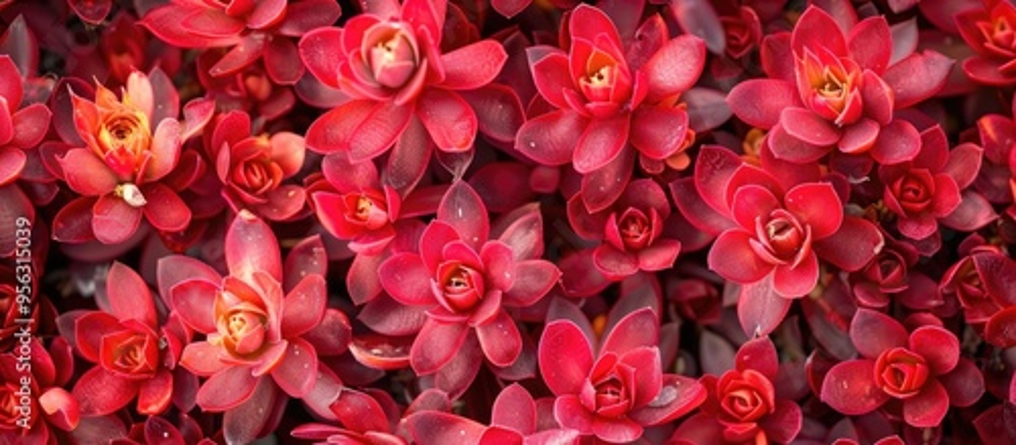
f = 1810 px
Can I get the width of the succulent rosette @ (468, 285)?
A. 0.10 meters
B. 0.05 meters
B

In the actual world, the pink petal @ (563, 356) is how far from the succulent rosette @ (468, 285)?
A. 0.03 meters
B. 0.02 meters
A

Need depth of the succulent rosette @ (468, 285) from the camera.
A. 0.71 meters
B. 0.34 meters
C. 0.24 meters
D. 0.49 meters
D

